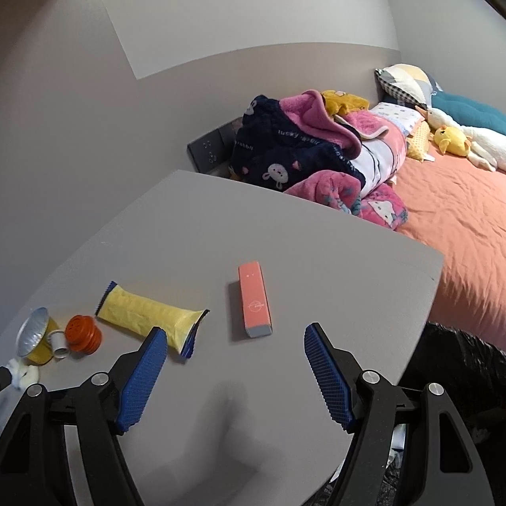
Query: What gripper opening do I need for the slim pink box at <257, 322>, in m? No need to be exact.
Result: 0.02
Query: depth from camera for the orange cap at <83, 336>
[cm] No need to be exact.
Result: 21
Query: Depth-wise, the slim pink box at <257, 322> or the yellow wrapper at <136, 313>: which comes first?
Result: slim pink box
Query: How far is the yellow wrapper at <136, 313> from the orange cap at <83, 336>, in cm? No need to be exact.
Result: 7
